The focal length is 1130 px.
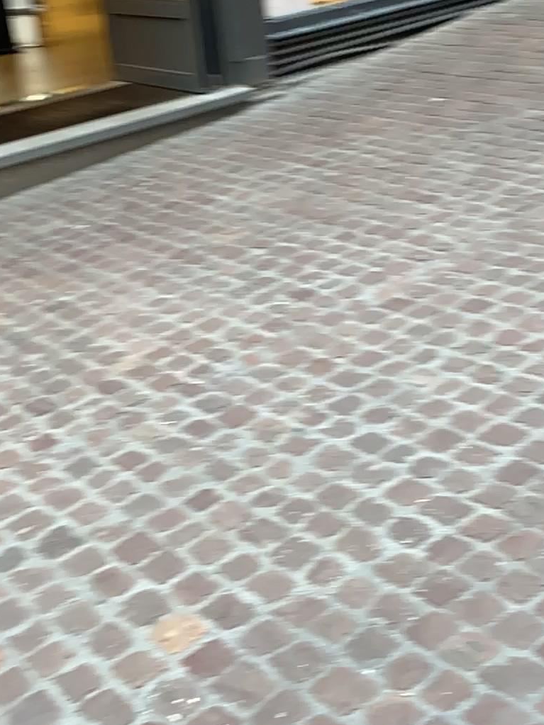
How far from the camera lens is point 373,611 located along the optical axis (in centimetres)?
226

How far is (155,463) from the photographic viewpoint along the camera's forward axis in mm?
2931

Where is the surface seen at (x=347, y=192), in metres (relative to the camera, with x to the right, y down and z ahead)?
(0.30, -0.69, 4.60)

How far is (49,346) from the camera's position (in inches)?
146

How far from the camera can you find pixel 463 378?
307 centimetres

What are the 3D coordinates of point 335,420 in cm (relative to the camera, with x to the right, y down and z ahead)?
(17, 15, 298)

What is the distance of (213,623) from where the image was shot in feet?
7.60

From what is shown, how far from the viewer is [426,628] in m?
2.19

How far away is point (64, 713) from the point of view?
7.00 ft

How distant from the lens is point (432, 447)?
9.12 feet

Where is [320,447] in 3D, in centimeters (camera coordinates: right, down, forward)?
(12, 22, 287)

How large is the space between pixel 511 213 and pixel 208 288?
1133 mm

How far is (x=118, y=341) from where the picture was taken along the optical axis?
144 inches
